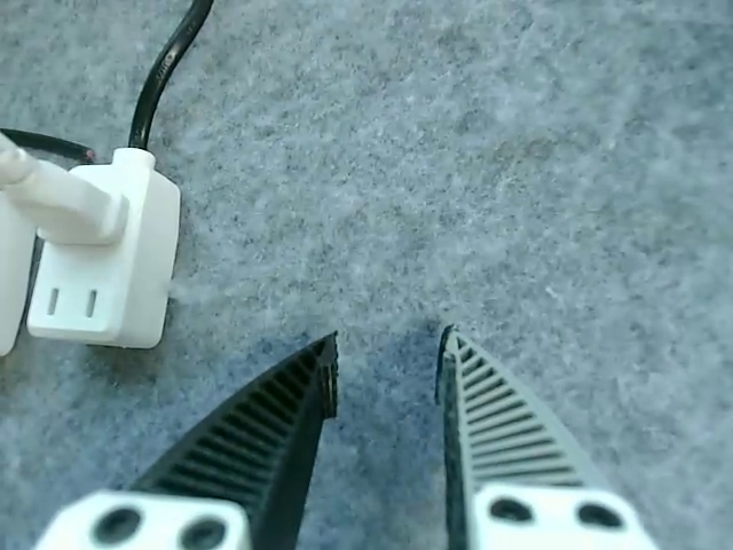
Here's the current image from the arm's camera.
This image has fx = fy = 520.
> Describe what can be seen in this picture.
An open two-fingered gripper with ribbed fingers points over a mottled grey-blue surface, with a white power outlet block, something white plugged into it, and black cables at the left.
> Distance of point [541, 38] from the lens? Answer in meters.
Around 0.173 meters.
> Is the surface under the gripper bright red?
No, it's bluish grey.
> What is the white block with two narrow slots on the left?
A power outlet block.
